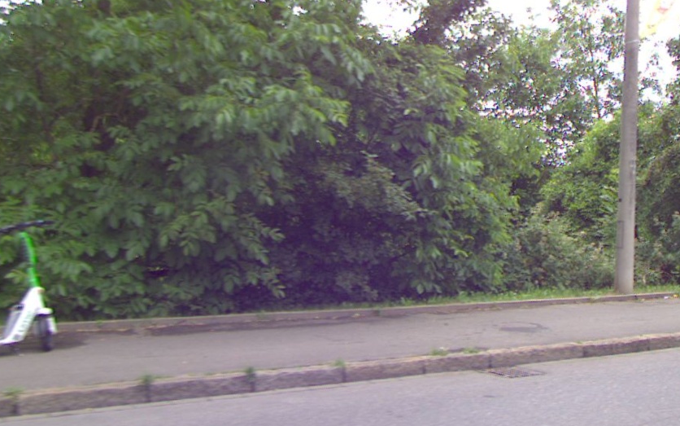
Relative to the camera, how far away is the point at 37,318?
24.8 feet

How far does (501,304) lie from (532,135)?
3768 mm

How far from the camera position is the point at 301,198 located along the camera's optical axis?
37.1ft

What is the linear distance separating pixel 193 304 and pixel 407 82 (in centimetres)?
393

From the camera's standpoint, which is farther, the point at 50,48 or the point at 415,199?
the point at 415,199

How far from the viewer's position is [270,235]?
1042 centimetres

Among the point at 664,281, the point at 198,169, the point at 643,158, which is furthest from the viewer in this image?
the point at 643,158

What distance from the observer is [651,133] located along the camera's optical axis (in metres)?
19.5

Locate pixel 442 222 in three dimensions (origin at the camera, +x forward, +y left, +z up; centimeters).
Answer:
(1192, -155, -15)

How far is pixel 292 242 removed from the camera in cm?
1039

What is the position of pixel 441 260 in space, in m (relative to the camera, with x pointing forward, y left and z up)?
(11.64, -1.49, -0.66)

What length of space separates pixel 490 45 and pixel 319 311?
513 cm

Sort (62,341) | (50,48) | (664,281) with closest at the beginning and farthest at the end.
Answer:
(62,341) < (50,48) < (664,281)

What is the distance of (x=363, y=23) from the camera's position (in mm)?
9937

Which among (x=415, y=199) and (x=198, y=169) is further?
(x=415, y=199)

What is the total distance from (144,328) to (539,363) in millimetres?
4128

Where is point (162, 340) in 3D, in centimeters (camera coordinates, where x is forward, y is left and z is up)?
(791, 171, -119)

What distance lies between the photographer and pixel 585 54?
2815 centimetres

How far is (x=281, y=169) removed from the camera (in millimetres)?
9933

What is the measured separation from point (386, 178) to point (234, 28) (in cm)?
253

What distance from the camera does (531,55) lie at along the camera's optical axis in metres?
23.7

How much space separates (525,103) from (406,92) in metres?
15.0

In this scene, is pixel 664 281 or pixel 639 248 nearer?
pixel 664 281
